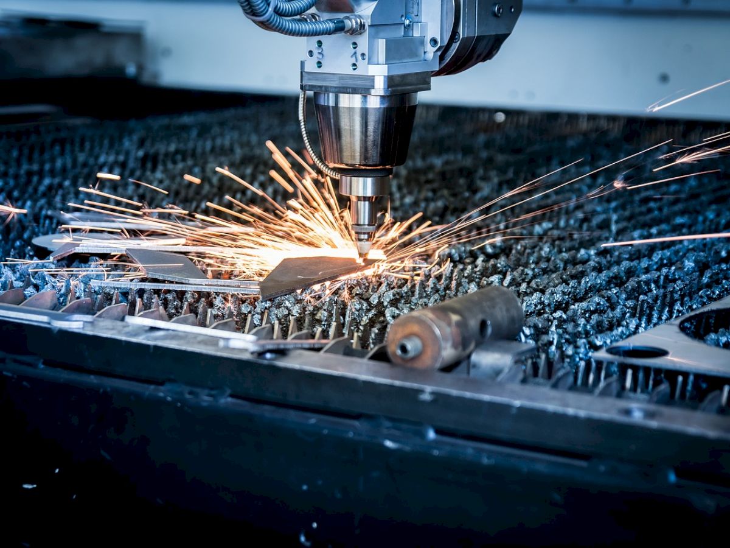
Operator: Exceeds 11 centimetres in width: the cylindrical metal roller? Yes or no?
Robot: no
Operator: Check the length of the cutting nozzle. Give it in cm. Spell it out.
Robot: nine centimetres
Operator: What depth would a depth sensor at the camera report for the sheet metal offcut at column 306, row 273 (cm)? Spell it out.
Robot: one hundred forty-nine centimetres
